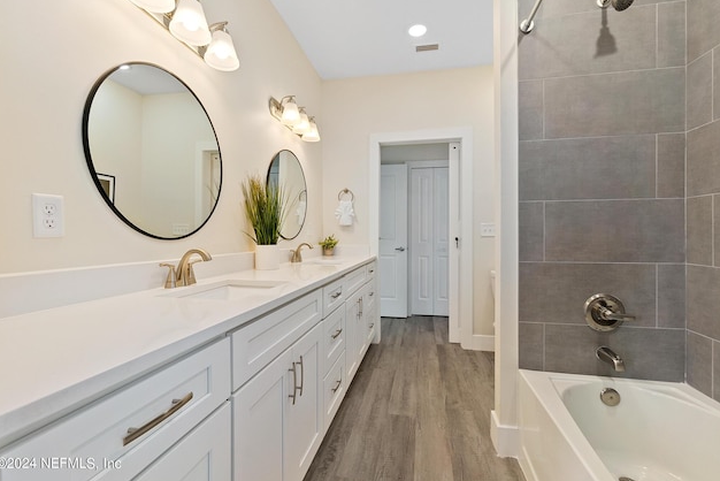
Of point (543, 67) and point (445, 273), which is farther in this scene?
point (445, 273)

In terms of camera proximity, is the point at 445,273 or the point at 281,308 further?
the point at 445,273

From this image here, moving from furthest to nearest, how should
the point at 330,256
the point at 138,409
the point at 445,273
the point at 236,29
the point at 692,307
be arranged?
the point at 445,273 > the point at 330,256 > the point at 236,29 > the point at 692,307 > the point at 138,409

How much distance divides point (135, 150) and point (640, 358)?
226cm

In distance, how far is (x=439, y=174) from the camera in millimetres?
3885

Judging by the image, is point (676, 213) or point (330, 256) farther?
point (330, 256)

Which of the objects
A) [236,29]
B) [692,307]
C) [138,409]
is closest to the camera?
[138,409]

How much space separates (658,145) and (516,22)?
85 cm

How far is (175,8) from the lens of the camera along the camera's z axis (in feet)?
4.06

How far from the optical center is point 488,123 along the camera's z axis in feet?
9.08

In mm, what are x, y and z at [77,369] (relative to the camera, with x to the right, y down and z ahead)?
(-411, 188, 446)

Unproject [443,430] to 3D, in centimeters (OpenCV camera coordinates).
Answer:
(45, 102, 163)

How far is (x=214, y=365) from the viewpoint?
2.29 feet

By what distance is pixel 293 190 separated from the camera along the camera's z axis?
242 centimetres

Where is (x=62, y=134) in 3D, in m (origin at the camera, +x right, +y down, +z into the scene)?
(-0.87, -0.31, 0.89)

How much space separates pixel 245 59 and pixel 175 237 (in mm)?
1174

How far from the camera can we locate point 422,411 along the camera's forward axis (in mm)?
1807

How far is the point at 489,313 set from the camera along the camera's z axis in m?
2.81

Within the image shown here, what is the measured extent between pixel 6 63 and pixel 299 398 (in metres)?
1.29

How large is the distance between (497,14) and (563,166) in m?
0.83

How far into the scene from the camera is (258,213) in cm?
177

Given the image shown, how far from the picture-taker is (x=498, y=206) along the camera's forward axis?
1511 mm

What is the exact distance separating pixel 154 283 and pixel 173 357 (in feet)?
2.37
